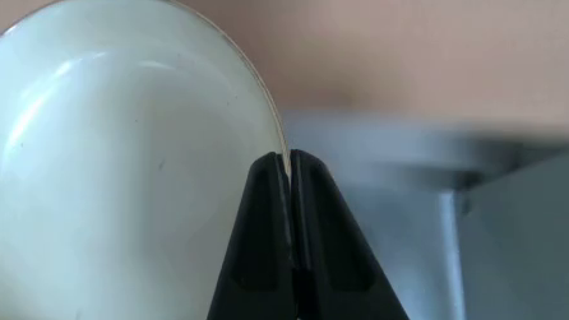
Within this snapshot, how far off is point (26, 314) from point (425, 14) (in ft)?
0.729

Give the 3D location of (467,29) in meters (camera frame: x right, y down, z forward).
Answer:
(0.083, -0.059, 0.198)

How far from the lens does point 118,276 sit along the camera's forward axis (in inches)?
6.63

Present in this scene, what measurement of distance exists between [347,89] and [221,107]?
72mm

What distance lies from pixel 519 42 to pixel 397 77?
0.054 meters

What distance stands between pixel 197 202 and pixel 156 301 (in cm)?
4.5

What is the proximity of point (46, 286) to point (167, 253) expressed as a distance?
0.183 ft

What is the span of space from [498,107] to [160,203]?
0.506 feet

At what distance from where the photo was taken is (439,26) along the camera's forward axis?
0.659ft

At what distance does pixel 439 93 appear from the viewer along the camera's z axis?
19.7 cm

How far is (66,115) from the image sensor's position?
17.4 centimetres

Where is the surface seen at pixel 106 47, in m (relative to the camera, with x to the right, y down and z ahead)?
(-0.072, -0.045, 0.165)

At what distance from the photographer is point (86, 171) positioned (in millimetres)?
173

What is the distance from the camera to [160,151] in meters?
0.169

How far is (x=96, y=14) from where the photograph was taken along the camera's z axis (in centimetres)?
15.5

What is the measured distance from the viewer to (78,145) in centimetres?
17.4

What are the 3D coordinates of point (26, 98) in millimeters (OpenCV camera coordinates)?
(-112, -27, 173)

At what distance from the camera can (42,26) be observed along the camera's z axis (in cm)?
15.8
